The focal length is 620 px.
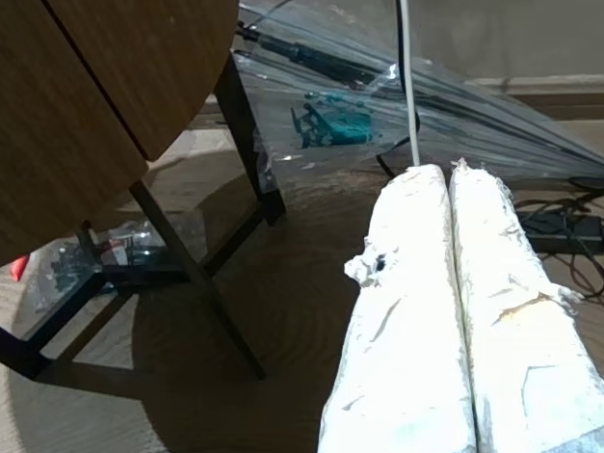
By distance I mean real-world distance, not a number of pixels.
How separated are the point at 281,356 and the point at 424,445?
71.4cm

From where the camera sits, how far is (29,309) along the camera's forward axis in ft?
2.797

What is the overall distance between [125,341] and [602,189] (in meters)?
0.649

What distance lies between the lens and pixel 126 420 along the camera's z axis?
2.532 ft

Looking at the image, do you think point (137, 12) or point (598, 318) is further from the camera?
point (598, 318)

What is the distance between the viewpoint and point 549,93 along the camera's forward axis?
833mm

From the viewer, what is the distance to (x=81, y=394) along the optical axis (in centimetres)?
79.7

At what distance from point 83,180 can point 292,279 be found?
1.584ft

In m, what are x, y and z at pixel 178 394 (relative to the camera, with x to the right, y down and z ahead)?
(-0.144, 0.201, 0.773)

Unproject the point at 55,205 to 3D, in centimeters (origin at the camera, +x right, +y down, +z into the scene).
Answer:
(-12.8, -1.1, 34.9)

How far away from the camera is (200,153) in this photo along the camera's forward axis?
951 millimetres

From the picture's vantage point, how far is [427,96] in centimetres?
77.4

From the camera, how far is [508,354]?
7.7cm

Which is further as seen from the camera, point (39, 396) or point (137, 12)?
point (39, 396)

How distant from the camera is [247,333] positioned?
31.15 inches

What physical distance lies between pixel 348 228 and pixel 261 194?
12.2 cm

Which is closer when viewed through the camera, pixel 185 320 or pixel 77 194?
pixel 77 194

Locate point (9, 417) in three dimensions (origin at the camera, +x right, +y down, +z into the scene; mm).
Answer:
(-347, 230, 803)

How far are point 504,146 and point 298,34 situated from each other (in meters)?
0.296

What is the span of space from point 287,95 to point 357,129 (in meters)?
0.094

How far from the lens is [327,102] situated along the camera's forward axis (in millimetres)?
749
